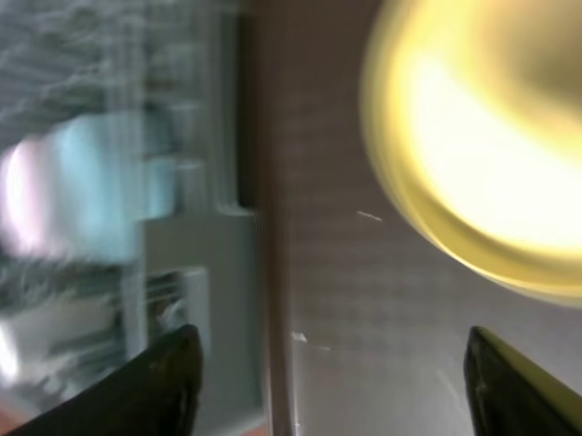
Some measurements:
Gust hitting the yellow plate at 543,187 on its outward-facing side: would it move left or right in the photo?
left
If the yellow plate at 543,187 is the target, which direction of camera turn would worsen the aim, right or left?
left
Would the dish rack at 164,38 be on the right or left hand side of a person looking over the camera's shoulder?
left
